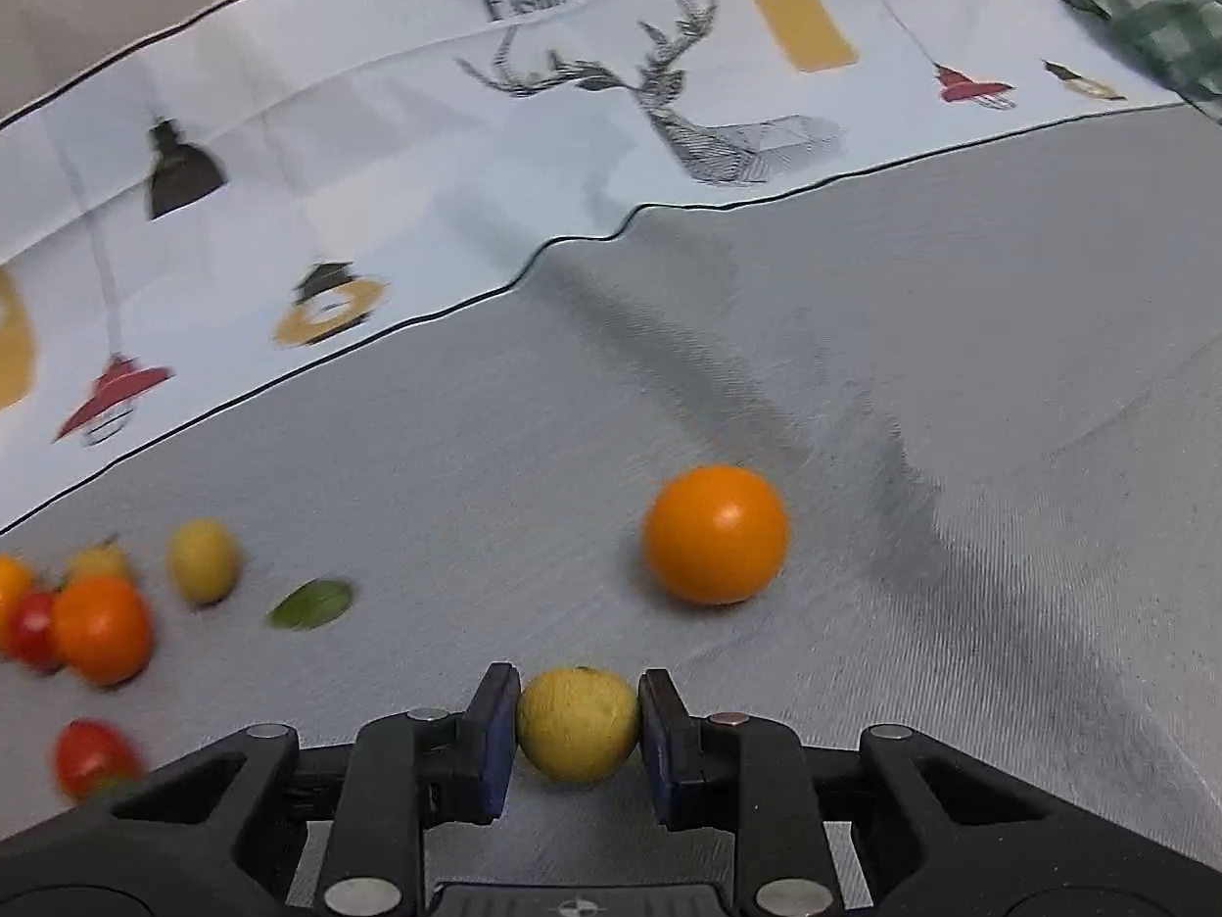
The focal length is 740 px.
Input: Would the camera flash's light be stronger by the time it reached the orange near (715, 531) than at the yellow fruit near (574, 712)? Return JSON.
Output: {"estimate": "no"}
Input: To make the yellow fruit near (574, 712) as far from the camera as the orange near (715, 531), which way would the yellow fruit near (574, 712) need to move, toward the camera or away from the camera? Return JSON.
Output: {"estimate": "away from the camera"}
Input: In a NumPy image array indexed as img[row, col] with row 0 at the top, is the row index of the yellow fruit near (574, 712) larger than that of the orange near (715, 531)? Return JSON.
Output: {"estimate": "yes"}
